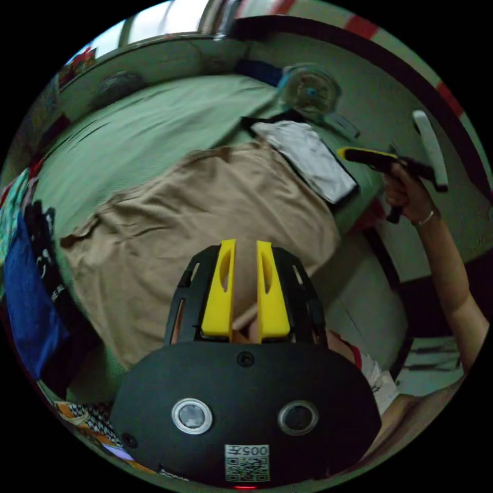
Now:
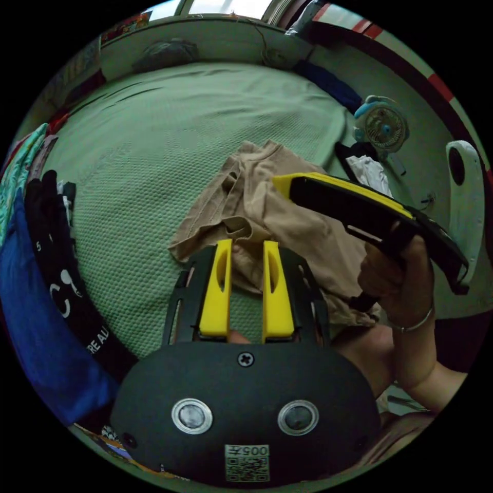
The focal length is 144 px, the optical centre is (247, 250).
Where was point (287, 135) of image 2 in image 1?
[192, 130]
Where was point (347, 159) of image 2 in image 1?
[252, 127]
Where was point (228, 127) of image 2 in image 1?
[142, 141]
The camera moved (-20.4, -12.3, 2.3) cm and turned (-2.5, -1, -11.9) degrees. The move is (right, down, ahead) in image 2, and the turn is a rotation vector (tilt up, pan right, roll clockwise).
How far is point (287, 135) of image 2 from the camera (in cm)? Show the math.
Same point in image 1: (192, 130)
Lens distortion: too large to triangulate
Depth ≈ 32.6 cm
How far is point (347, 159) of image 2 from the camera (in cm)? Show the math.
Same point in image 1: (252, 127)
Lens distortion: too large to triangulate
Depth ≈ 32.9 cm
